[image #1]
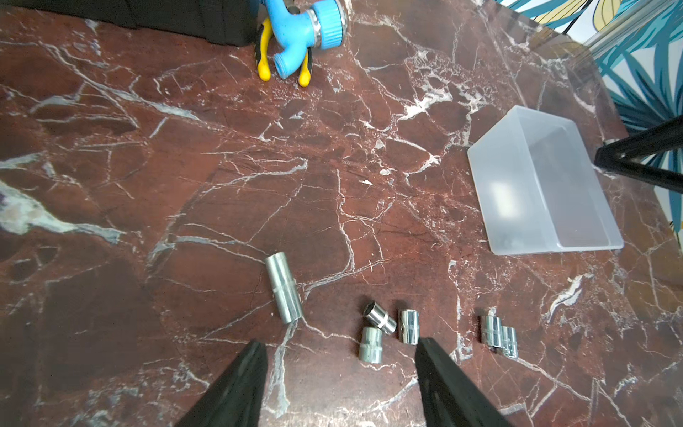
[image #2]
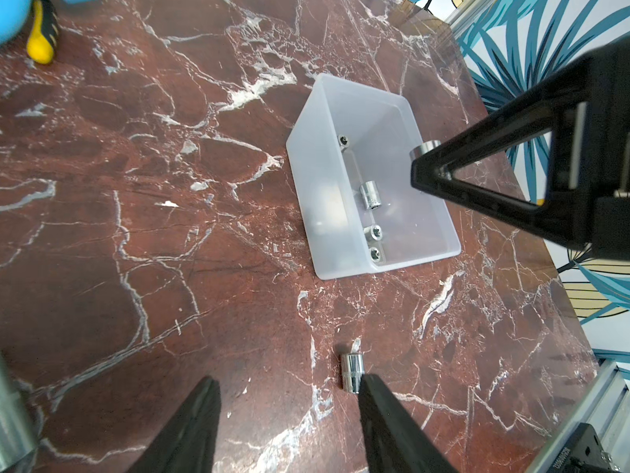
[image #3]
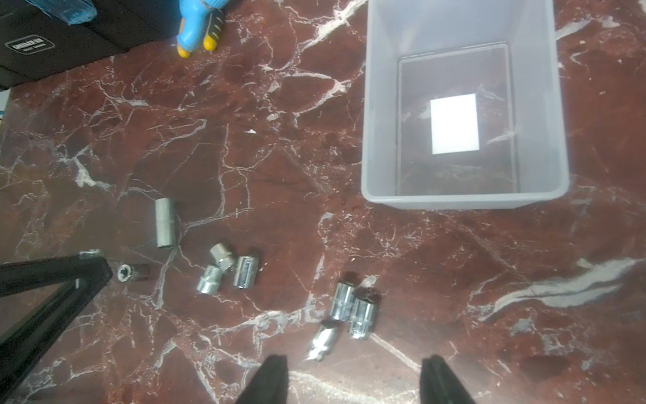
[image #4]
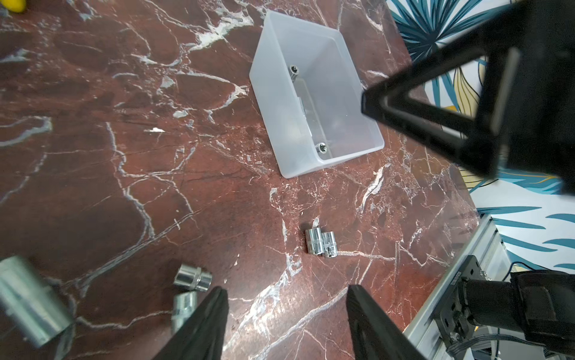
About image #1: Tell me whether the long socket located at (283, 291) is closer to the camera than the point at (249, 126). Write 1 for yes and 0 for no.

1

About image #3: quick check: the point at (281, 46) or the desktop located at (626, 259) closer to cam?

The desktop located at (626, 259), by the look of it.

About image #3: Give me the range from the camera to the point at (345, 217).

Estimated at 0.263 meters.

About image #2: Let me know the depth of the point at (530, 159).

Somewhere near 0.603 meters.

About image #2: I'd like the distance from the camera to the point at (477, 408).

Depth: 0.297 meters.

